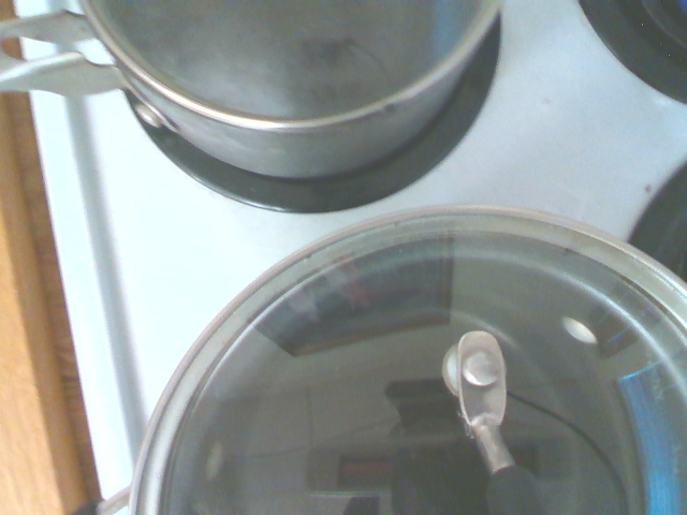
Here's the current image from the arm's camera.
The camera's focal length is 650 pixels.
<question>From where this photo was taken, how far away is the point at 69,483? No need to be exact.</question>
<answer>0.30 m</answer>
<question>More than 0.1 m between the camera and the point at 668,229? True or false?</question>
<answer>true</answer>
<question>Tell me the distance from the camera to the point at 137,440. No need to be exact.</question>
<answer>0.31 m</answer>
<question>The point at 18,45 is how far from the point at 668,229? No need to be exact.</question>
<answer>0.34 m</answer>
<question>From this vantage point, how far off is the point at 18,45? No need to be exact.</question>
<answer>0.32 m</answer>
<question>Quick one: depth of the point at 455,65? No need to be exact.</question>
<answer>0.24 m</answer>
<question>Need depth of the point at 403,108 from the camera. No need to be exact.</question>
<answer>0.25 m</answer>
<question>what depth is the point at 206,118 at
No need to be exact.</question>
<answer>0.24 m</answer>
